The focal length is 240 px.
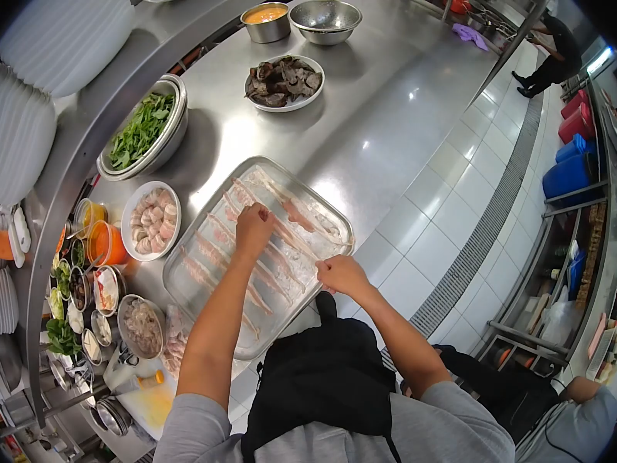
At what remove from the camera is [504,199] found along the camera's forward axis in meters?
1.310

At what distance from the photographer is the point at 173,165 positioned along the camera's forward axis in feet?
2.084

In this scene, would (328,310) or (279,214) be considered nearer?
(279,214)

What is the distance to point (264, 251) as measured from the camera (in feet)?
1.869

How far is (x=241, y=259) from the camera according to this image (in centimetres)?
43.4

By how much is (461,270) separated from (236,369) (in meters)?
1.476

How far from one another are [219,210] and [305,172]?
245mm

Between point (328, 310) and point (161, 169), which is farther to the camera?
point (328, 310)

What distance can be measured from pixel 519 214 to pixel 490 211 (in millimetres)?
287

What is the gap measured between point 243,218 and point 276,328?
0.903 ft

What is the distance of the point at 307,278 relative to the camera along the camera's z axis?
22.22 inches

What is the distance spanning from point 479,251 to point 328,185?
54.52 inches

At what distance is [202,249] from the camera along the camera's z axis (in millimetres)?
577

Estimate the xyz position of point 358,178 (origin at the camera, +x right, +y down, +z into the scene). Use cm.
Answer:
(13.1, -13.8, 60.2)

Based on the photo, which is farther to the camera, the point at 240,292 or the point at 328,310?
the point at 328,310

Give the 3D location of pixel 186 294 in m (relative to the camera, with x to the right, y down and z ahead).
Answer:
(-0.329, 0.168, 0.564)

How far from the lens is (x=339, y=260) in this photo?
19.01 inches

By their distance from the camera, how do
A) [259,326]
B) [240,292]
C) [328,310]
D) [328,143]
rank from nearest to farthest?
[240,292]
[259,326]
[328,143]
[328,310]

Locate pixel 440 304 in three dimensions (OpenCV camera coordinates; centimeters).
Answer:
(87.7, 46.9, 133.8)

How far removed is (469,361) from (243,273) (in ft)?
4.833

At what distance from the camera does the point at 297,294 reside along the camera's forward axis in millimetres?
557

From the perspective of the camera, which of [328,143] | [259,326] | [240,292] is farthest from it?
[328,143]

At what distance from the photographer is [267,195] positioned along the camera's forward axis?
591 mm
